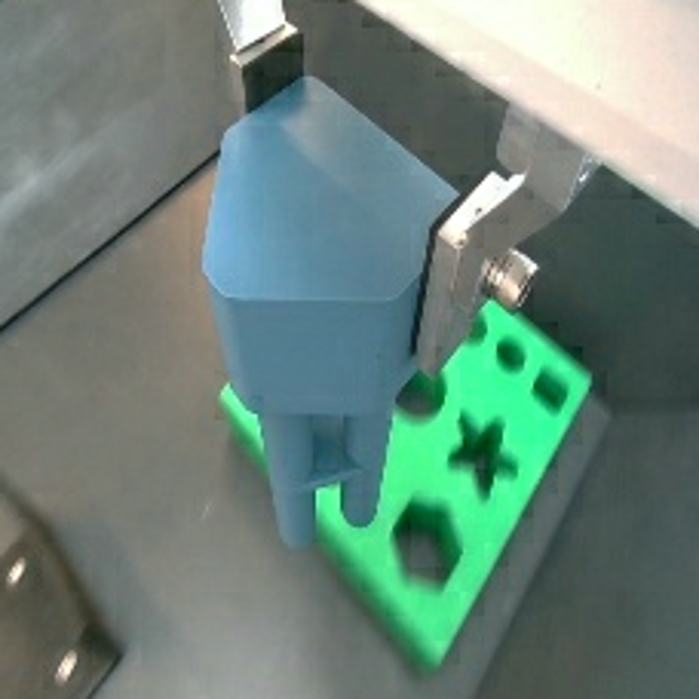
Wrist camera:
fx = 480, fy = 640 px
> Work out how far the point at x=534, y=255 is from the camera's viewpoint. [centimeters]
Roughly 47.2 centimeters
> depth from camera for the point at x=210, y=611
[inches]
Roughly 14.8 inches
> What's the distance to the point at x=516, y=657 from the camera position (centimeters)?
Roughly 36.0 centimeters
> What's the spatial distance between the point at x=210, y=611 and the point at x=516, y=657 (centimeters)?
Roughly 23.7 centimeters
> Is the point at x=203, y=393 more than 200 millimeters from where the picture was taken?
Yes
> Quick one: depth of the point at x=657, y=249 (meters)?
Roughly 0.390 meters
